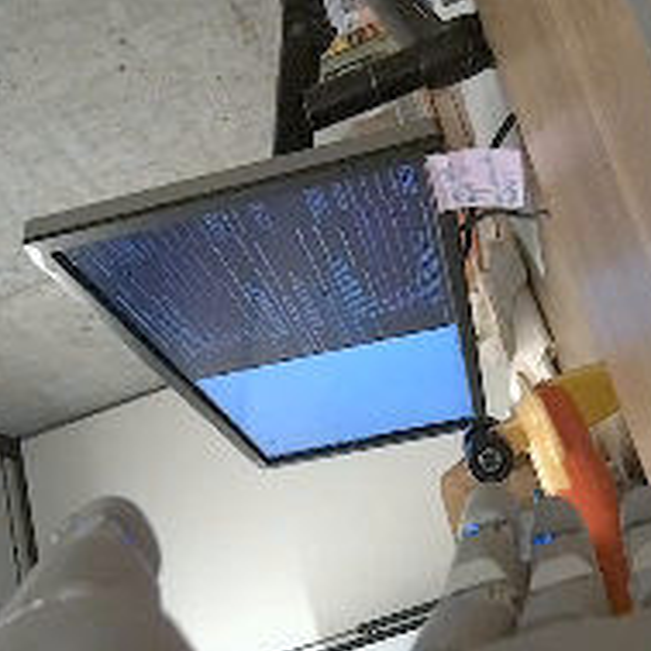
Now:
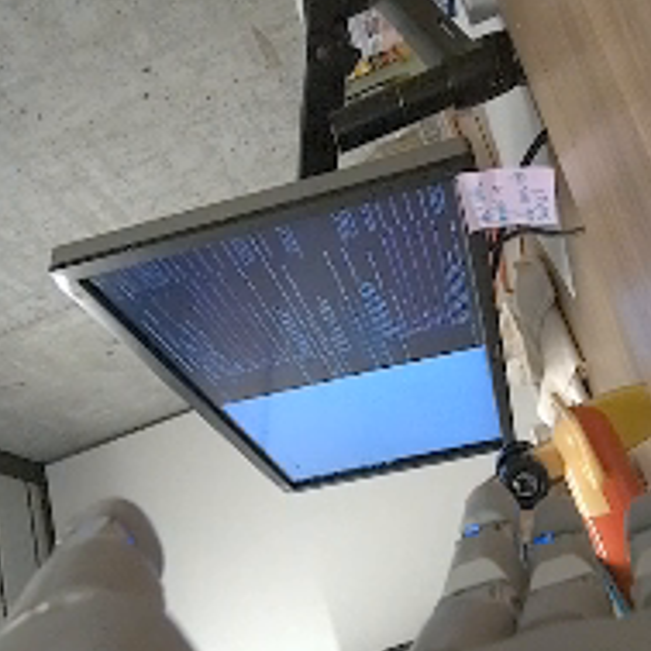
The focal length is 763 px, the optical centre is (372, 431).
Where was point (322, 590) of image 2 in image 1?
[298, 566]
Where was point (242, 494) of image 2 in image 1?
[218, 470]
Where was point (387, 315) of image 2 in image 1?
[359, 293]
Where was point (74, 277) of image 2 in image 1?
[47, 250]
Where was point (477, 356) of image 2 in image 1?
[447, 335]
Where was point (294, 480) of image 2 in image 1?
[269, 456]
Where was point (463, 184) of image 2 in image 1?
[433, 164]
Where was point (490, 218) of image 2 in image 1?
[460, 198]
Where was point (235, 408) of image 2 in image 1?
[210, 384]
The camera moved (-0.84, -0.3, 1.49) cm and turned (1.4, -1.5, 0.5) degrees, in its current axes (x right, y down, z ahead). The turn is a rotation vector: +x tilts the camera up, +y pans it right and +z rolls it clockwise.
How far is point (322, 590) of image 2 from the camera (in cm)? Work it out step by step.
Same point in image 1: (298, 566)
Lens distortion: small, but non-square pixels can throw off triangulation
Estimated depth ≈ 232.3 cm
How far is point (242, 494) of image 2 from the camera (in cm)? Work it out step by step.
Same point in image 1: (218, 470)
Lens distortion: small
With the camera's turn undone = (218, 470) rotated by (-1.4, 1.5, -0.5) degrees = (239, 490)
Disparity in y = 490 − 494 = -4 px, too small to triangulate
Estimated depth ≈ 239.8 cm
